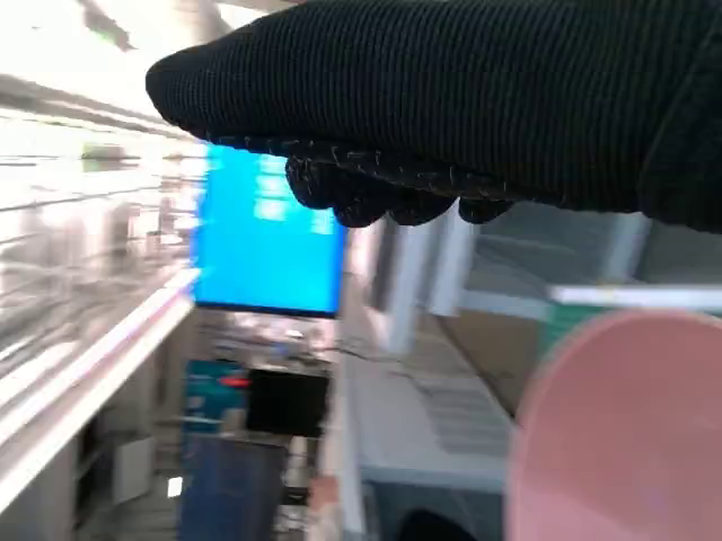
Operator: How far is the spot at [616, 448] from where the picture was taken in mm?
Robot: approximately 228mm
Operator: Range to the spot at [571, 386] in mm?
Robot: approximately 230mm
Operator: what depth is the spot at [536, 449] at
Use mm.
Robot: approximately 241mm
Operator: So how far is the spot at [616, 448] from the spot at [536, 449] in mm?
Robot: approximately 38mm
